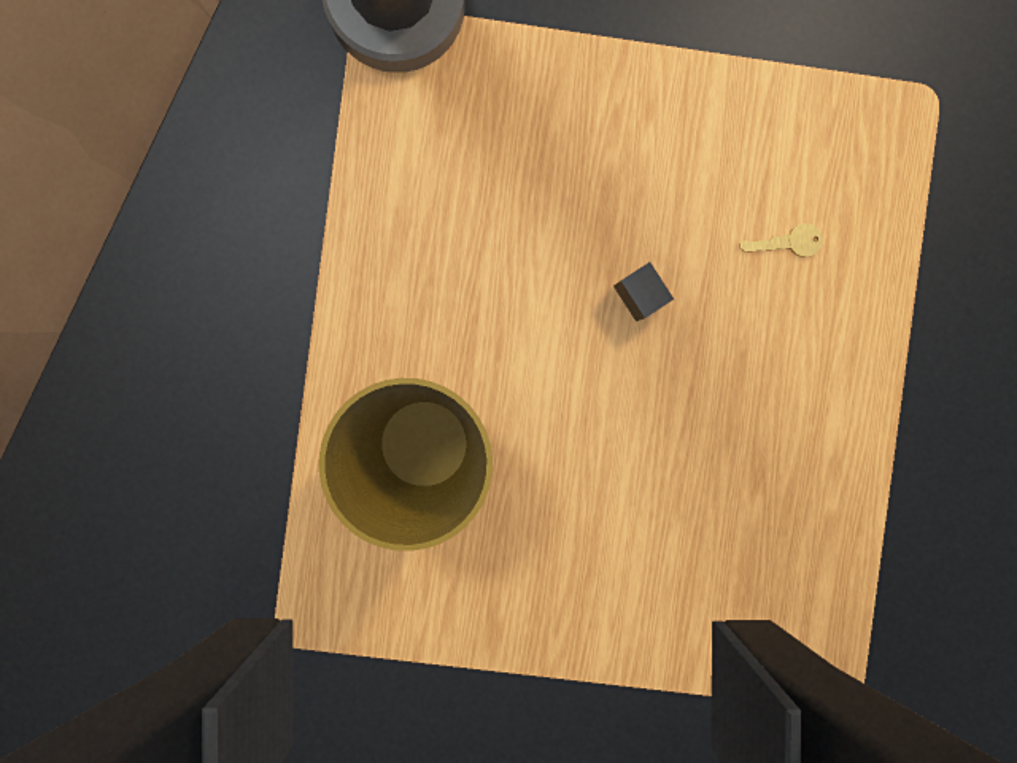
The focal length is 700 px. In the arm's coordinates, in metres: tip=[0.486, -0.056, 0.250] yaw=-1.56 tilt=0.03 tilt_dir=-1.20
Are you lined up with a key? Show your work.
Key: at (792, 240)
Where the gripper would land: (489, 468)
Offset right in the image ≈ 0.200 m
Offset up in the image ≈ 0.138 m
Image right, in the arm's axes = (cos(yaw), sin(yaw)) = (cos(-1.56), sin(-1.56)) = (0.011, -1.000)
Image up, in the arm's axes = (-sin(yaw), cos(yaw)) = (1.000, 0.011)
Move = offset right * image right + offset up * image up = 0.200 * (0.011, -1.000) + 0.138 * (1.000, 0.011) = (0.140, -0.198) m
Target = tip + move = (0.486, -0.056) + (0.140, -0.198) = (0.626, -0.254) m
Distance to move = sqrt(0.140^2 + (-0.198)^2) = 0.242 m
Lined up (within 0.02 m)? 0.242 >= 0.02, so no
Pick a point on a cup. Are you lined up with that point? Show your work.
Cup: at (406, 464)
Where the gripper would land: (489, 468)
Offset right in the image ≈ -0.053 m
Offset up in the image ≈ -0.012 m
Image right, in the arm's axes = (cos(yaw), sin(yaw)) = (cos(-1.56), sin(-1.56)) = (0.011, -1.000)
Image up, in the arm's axes = (-sin(yaw), cos(yaw)) = (1.000, 0.011)
Move = offset right * image right + offset up * image up = -0.053 * (0.011, -1.000) + (-0.012) * (1.000, 0.011) = (-0.013, 0.053) m
Target = tip + move = (0.486, -0.056) + (-0.013, 0.053) = (0.473, -0.003) m
Distance to move = sqrt((-0.013)^2 + 0.053^2) = 0.055 m
Lined up (within 0.02 m)? 0.055 >= 0.02, so no
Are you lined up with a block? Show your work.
Block: at (644, 291)
Where the gripper would land: (489, 468)
Offset right in the image ≈ 0.097 m
Offset up in the image ≈ 0.100 m
Image right, in the arm's axes = (cos(yaw), sin(yaw)) = (cos(-1.56), sin(-1.56)) = (0.011, -1.000)
Image up, in the arm's axes = (-sin(yaw), cos(yaw)) = (1.000, 0.011)
Move = offset right * image right + offset up * image up = 0.097 * (0.011, -1.000) + 0.100 * (1.000, 0.011) = (0.101, -0.096) m
Target = tip + move = (0.486, -0.056) + (0.101, -0.096) = (0.587, -0.152) m
Distance to move = sqrt(0.101^2 + (-0.096)^2) = 0.139 m
Lined up (within 0.02 m)? 0.139 >= 0.02, so no
